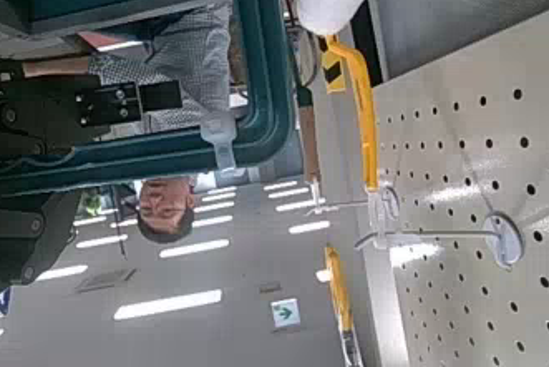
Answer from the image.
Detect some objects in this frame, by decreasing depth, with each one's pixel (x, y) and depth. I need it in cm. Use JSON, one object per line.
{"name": "brown handled tool", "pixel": [306, 113], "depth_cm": 41.3}
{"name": "yellow handled tool", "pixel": [339, 293], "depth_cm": 40.4}
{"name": "metal pegboard hook", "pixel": [500, 233], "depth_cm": 24.3}
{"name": "yellow handled tool", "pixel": [359, 70], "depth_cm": 23.2}

